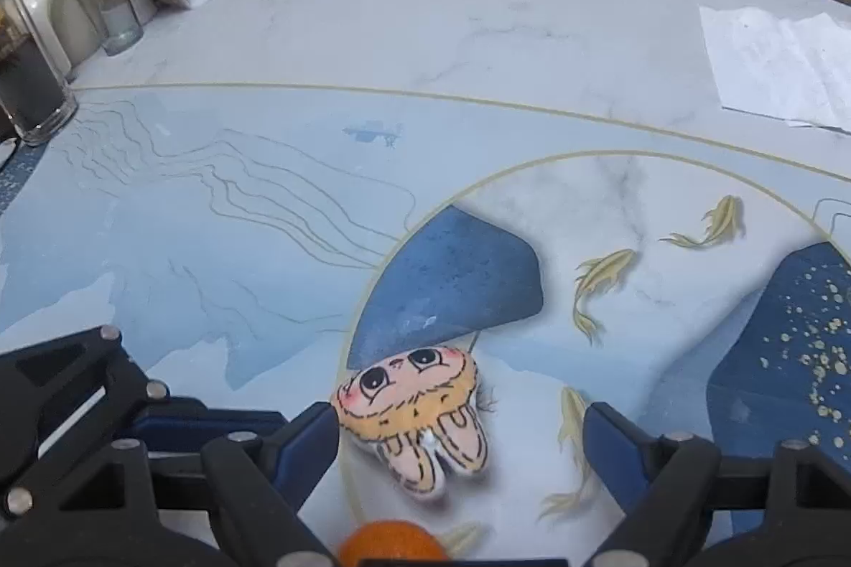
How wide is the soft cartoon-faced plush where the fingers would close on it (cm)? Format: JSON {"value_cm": 3.9}
